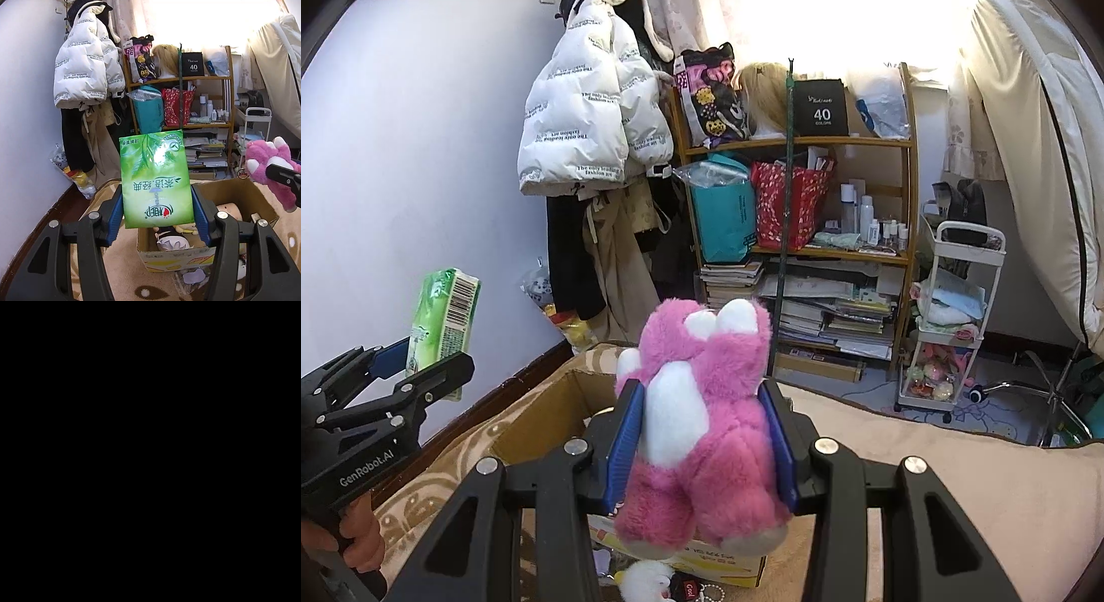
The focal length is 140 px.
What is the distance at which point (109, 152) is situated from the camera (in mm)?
996

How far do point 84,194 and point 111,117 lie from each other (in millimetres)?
646

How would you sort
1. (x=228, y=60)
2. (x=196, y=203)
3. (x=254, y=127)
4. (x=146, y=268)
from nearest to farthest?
(x=196, y=203), (x=146, y=268), (x=228, y=60), (x=254, y=127)

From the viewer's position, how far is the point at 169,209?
91 mm

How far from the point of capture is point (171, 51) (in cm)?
74.3

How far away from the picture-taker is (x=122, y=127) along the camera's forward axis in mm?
1079

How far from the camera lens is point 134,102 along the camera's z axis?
875mm

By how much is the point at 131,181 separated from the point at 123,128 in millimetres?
1017

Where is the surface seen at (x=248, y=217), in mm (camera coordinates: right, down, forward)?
(224, 155, 246)

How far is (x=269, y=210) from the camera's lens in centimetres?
17.4

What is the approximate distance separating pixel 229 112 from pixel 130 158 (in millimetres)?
990

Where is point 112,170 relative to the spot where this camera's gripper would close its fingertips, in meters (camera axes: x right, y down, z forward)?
(-0.298, 0.118, 0.928)

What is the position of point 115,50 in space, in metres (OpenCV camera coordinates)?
(-0.220, -0.608, 0.700)

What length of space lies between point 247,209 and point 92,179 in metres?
1.002

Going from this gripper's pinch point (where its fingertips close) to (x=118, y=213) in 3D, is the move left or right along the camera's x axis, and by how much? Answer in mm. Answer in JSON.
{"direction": "left", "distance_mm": 28}

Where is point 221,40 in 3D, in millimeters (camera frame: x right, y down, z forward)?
(444, -712, 632)

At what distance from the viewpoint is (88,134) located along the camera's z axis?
2.887 feet

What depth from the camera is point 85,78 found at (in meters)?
0.564

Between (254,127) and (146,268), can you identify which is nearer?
(146,268)

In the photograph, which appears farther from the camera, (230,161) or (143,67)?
(230,161)

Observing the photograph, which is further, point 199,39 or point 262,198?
point 199,39

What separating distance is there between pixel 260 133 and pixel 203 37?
0.776 meters

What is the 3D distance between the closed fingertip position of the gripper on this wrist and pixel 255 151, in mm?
135

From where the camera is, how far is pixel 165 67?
0.824 m

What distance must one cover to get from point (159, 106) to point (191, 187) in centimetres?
83.2

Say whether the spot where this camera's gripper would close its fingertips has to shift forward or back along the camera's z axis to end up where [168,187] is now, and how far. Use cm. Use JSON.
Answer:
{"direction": "back", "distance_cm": 3.4}

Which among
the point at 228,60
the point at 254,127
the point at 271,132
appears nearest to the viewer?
the point at 228,60
